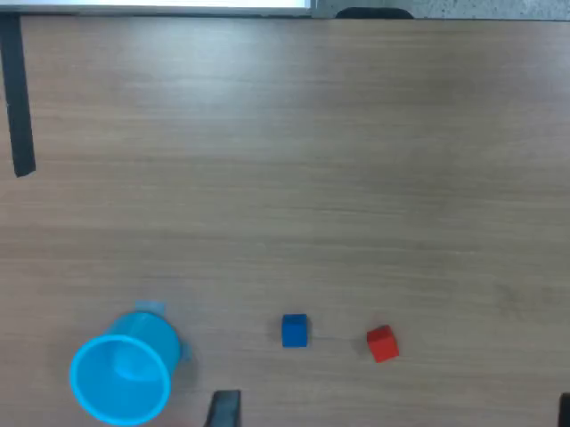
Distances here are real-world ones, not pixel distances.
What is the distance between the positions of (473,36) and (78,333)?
507 millimetres

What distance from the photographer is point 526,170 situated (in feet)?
1.740

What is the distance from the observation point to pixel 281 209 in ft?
1.823

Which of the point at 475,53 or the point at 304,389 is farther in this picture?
the point at 304,389

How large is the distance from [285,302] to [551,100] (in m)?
0.326

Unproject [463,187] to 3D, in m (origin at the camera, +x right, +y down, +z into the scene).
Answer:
(0.177, -0.028, 0.538)

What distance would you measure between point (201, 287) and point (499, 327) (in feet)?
1.037

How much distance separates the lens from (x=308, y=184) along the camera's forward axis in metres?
0.547

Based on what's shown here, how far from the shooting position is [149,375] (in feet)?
1.985

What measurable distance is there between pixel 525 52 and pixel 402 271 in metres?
0.238

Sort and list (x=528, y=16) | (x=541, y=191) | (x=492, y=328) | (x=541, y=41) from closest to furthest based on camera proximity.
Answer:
(x=541, y=41) → (x=541, y=191) → (x=492, y=328) → (x=528, y=16)

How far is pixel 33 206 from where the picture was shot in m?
0.572

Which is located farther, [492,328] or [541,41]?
[492,328]

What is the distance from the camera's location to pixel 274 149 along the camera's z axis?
1.772 ft

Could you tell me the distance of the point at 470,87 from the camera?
1.686 ft

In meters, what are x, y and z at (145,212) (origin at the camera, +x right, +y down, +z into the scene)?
(-0.144, -0.003, 0.566)

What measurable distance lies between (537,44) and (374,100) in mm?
152

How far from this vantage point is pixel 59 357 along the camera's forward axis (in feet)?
2.020

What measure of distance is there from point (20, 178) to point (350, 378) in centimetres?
40.8

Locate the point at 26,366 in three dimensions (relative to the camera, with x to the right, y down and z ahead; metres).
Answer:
(-0.291, 0.172, 0.622)

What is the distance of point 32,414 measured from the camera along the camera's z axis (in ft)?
2.093

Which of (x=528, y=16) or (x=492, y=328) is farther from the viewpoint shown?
(x=528, y=16)

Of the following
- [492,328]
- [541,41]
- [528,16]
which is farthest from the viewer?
[528,16]
